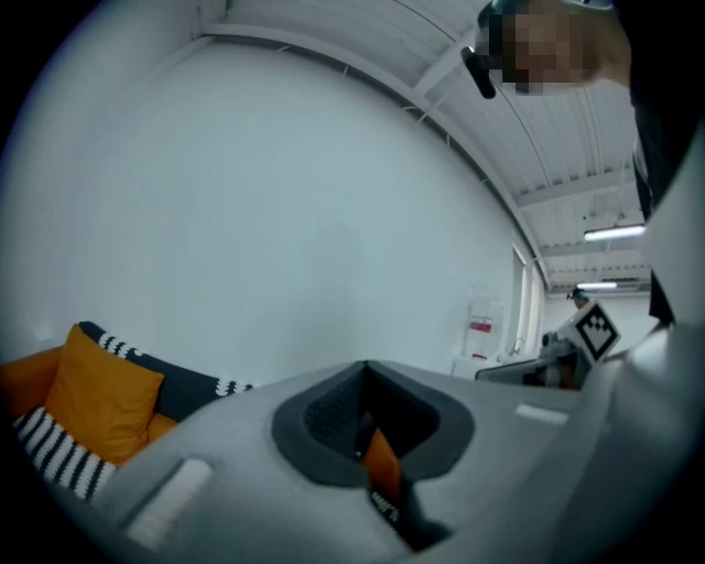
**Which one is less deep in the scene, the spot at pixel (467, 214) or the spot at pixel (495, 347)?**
The spot at pixel (495, 347)

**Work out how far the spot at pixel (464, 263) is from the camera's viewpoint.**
1.35 m

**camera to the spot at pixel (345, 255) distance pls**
0.85 m

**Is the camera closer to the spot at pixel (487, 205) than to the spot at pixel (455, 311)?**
No

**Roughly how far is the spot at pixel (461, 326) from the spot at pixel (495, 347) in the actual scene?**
0.34 m

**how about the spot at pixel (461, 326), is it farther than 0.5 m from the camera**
Yes

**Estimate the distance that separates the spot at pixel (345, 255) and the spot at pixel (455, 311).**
1.04 m

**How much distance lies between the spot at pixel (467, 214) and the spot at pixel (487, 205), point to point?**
0.73 m

